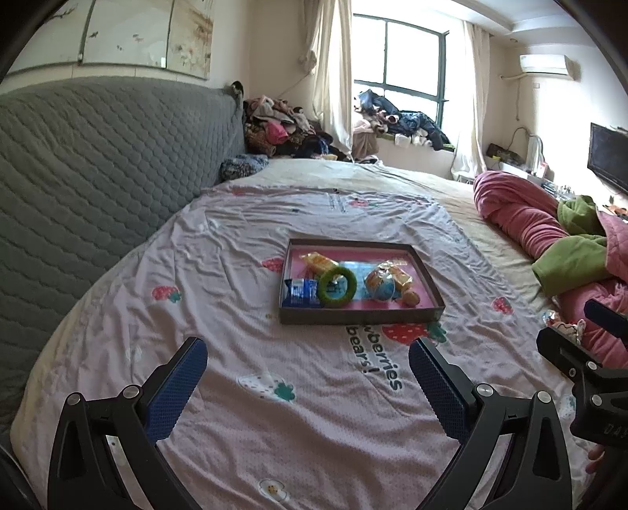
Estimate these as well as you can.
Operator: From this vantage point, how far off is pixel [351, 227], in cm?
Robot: 66.5 cm
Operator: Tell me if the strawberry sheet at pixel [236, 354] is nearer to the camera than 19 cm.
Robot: no
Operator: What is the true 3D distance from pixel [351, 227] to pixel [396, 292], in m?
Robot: 0.267 m
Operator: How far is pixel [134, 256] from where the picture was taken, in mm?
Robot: 508 mm
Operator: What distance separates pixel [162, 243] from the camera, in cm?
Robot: 55.4 cm
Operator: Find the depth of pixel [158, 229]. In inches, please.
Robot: 27.8 in
